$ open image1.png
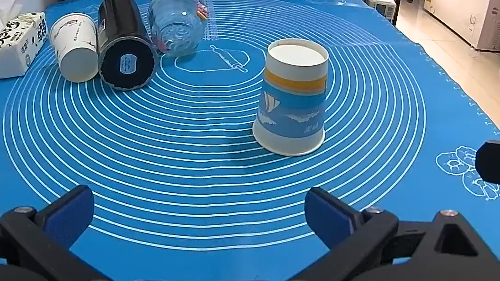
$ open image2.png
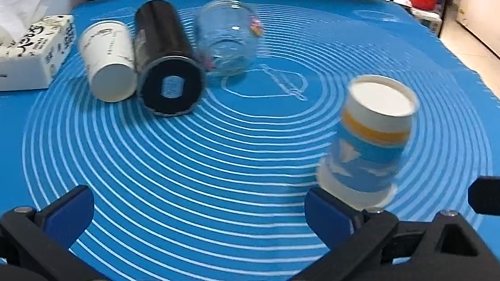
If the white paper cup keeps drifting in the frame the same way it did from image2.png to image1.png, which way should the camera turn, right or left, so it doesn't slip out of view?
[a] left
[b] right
[b]
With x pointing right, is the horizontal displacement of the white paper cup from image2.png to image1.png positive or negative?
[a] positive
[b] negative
[a]
